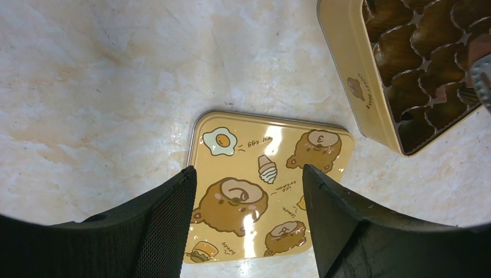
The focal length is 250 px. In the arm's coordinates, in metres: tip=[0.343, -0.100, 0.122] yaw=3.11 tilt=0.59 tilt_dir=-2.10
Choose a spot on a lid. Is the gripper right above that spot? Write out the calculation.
Lid: pixel (251, 153)
Spot straight below the gripper: (218, 126)
Gap right in the picture ≈ 0.033 m
Gap up in the picture ≈ -0.031 m
Picture right, in the arm's axes = (cos(yaw), sin(yaw)) = (cos(3.11), sin(3.11)) = (-1.000, 0.032)
Picture up, in the arm's axes = (-sin(yaw), cos(yaw)) = (-0.032, -1.000)
Move = gap right × picture right + gap up × picture up = 0.033 × (-1.000, 0.032) + (-0.031) × (-0.032, -1.000) = (-0.032, 0.032) m
New position = tip + move = (0.343, -0.100) + (-0.032, 0.032) = (0.311, -0.068) m
Distance to move = √((-0.032)² + 0.032²) = 0.045 m
Lined up (within 0.02 m)? 0.045 ≥ 0.02, so no
